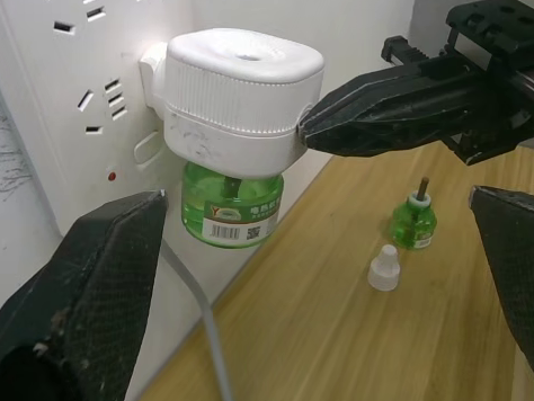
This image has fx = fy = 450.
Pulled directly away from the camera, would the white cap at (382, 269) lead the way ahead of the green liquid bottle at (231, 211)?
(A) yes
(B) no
(A)
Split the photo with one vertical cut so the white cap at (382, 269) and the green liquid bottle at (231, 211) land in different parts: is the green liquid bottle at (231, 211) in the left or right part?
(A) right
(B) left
(B)
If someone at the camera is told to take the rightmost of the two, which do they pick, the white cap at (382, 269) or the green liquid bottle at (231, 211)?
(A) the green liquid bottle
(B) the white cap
(B)
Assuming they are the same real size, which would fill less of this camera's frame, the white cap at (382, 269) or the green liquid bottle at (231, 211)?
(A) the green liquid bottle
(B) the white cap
(B)
